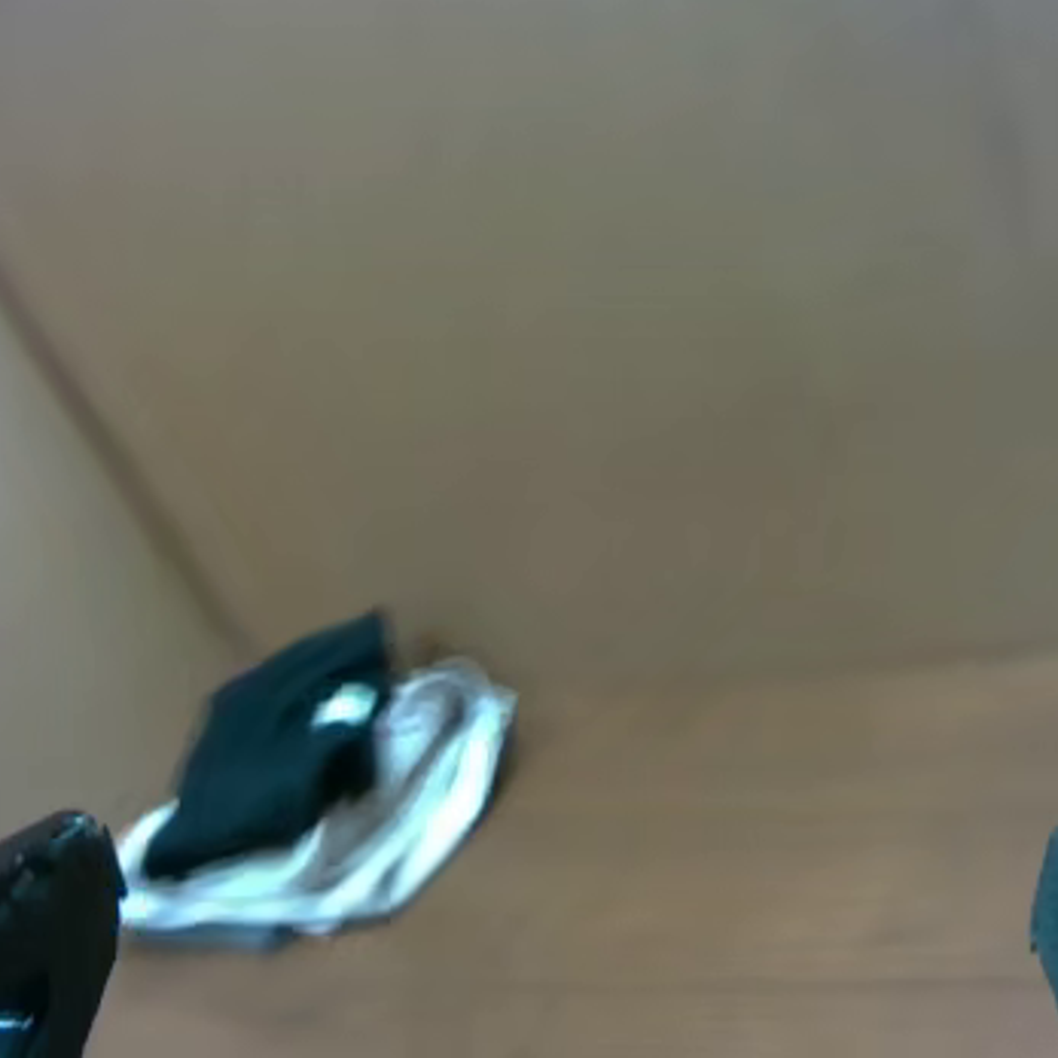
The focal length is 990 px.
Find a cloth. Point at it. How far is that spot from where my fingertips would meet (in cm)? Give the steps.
Where the fingertips would meet: pixel (574, 868), depth ≈ 9.5 cm
Cloth: pixel (352, 873), depth ≈ 66.8 cm
Ahead = object depth − fingertip depth = 66.8 − 9.5 = 57.3 cm
Right of the fingertips ≈ -15.2 cm
Down from the fingertips ≈ 21.5 cm
Straight-line distance = √(ahead² + right² + down²) = √(57.3² + (-15.2)² + 21.5²) = 63.1 cm
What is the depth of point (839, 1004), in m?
0.431
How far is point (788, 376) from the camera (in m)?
0.635
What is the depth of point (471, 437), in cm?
78.7
